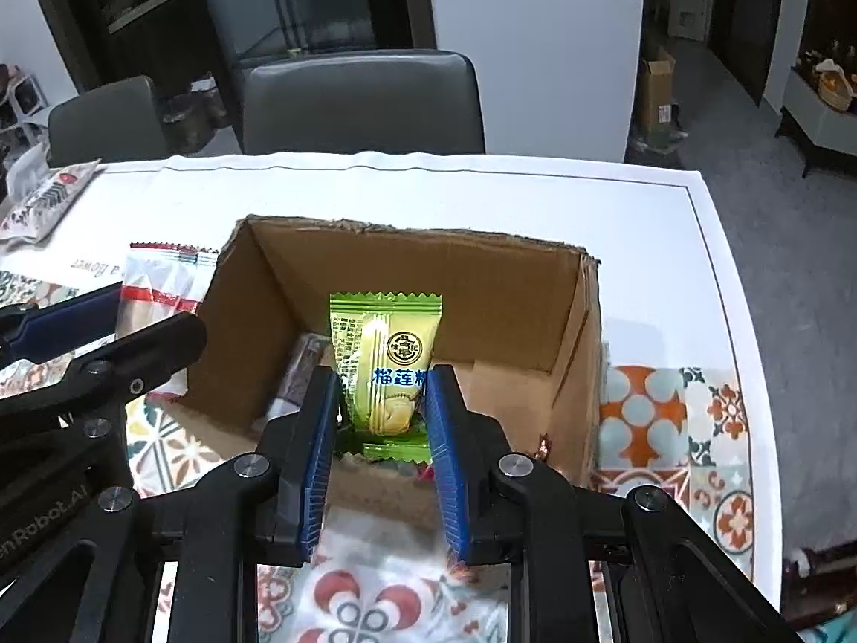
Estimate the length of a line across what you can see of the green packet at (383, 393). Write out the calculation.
True size ≈ 4.4 cm
Opposite edges: (382, 458), (386, 294)
Size in the image = sqrt((386 - 382)^2 + (458 - 294)^2) = 164 px
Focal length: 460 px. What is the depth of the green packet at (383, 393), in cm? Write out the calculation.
Distance = focal length * true size / size in the image = 460 * 4.4 / 164 = 12.3 cm
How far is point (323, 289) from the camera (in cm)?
34.2
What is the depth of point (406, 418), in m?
0.114
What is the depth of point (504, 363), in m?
0.345
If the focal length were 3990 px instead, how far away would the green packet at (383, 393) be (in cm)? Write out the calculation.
Distance = focal length * true size / size in the image = 3990 * 4.4 / 164 = 107.0 cm
